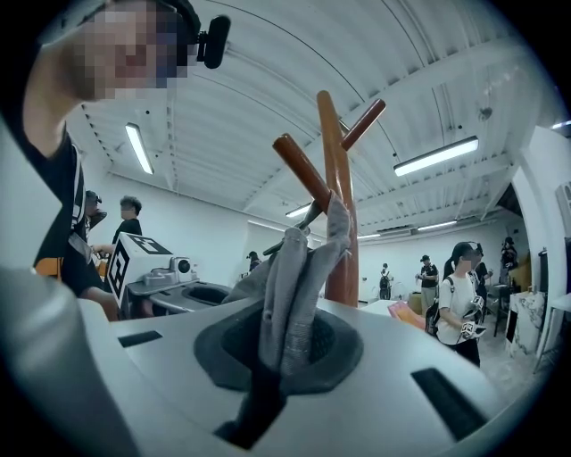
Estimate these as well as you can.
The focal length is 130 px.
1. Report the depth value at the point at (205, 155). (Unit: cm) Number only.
194
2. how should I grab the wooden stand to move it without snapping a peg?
Grip the main upright, not the pegs.
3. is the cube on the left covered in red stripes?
No, black-and-white marker patterns.
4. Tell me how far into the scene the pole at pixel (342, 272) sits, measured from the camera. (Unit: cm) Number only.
13
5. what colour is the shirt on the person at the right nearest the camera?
The shirt is white.
